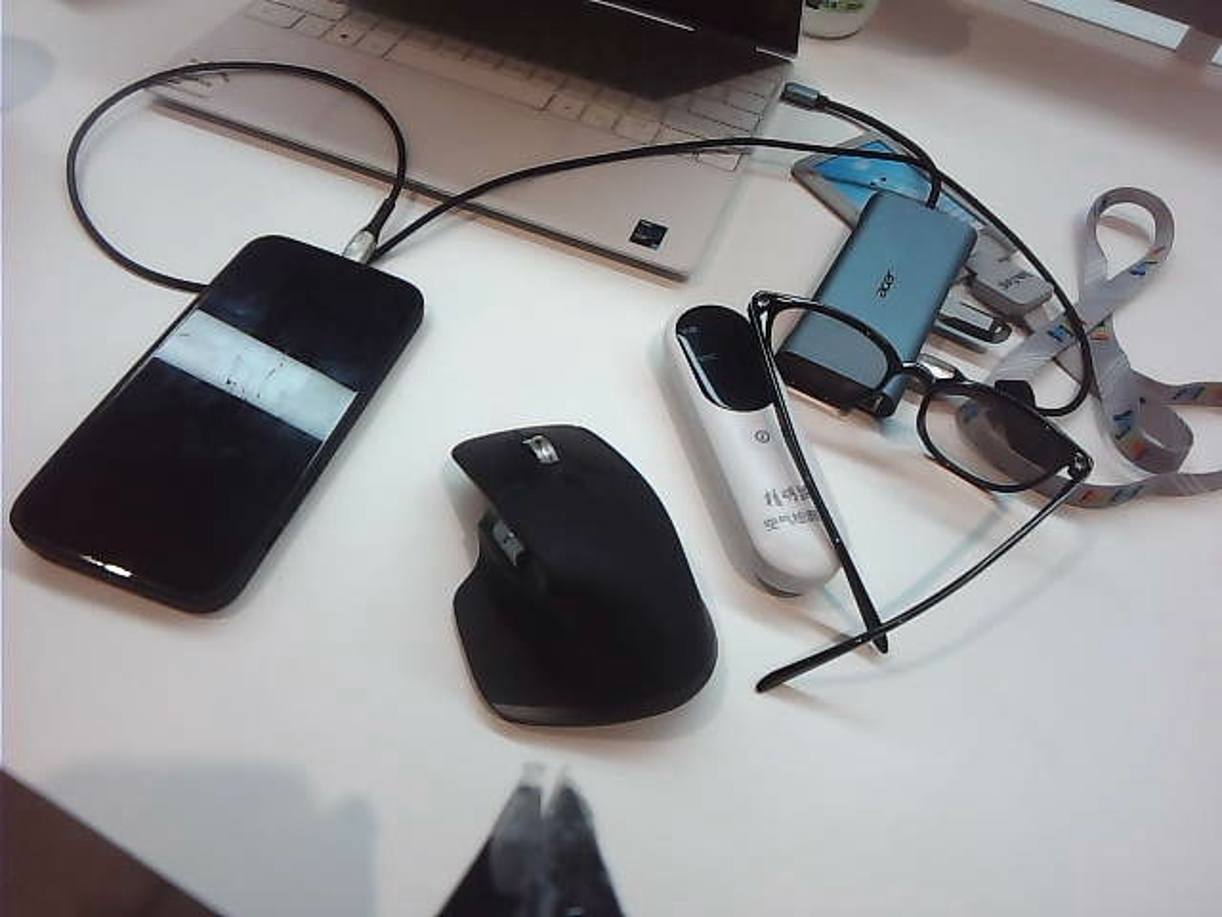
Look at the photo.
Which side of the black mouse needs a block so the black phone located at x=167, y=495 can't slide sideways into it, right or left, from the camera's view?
left

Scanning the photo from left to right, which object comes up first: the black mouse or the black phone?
the black phone

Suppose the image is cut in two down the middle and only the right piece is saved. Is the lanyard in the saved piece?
yes

